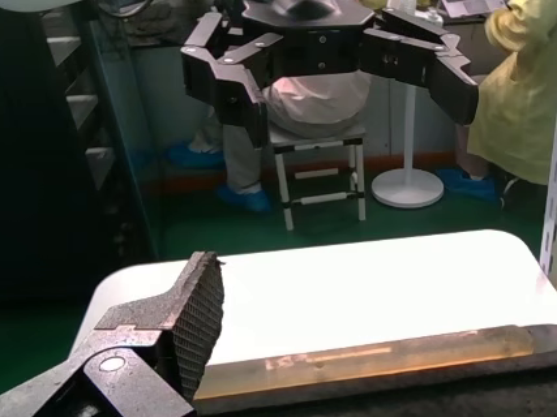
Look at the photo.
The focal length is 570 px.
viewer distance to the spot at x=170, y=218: 2.59 m
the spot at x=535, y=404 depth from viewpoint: 0.49 m
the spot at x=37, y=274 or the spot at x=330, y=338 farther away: The spot at x=37, y=274
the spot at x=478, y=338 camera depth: 0.57 m
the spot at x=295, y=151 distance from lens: 2.41 m
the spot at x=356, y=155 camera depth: 2.33 m
